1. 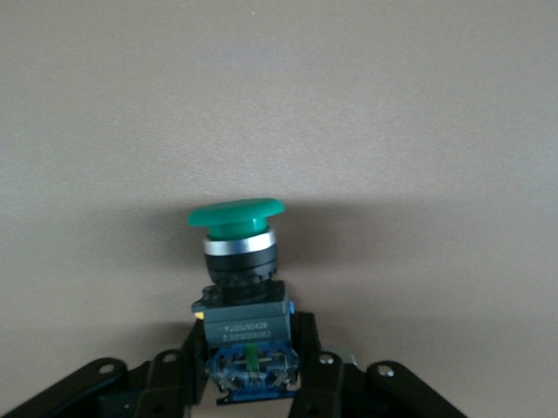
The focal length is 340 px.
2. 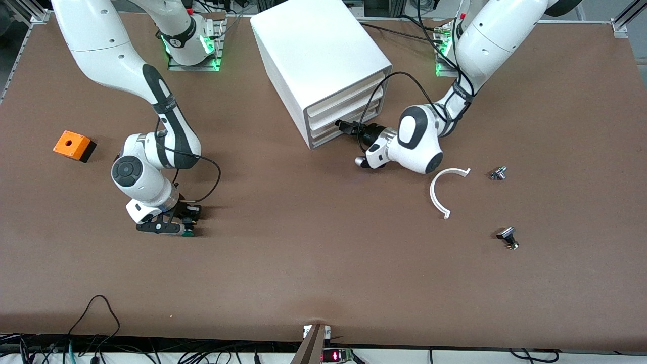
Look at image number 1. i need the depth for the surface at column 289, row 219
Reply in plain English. Relative to the camera, the surface at column 289, row 219 sits at a depth of 0.153 m.
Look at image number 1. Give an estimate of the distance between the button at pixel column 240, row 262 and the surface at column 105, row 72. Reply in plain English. Measured in 3D, the distance from the button at pixel column 240, row 262 to the surface at column 105, row 72 is 0.107 m.
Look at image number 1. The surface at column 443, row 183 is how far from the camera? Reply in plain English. From where the picture was taken, the surface at column 443, row 183 is about 0.153 m away.
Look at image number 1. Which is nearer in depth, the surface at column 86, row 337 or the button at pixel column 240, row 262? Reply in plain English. Of the surface at column 86, row 337 and the button at pixel column 240, row 262, nearest the camera position is the button at pixel column 240, row 262.
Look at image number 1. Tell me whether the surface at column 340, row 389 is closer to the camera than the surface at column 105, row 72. Yes
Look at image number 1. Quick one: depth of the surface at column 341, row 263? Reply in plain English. Relative to the camera, the surface at column 341, row 263 sits at a depth of 0.154 m.
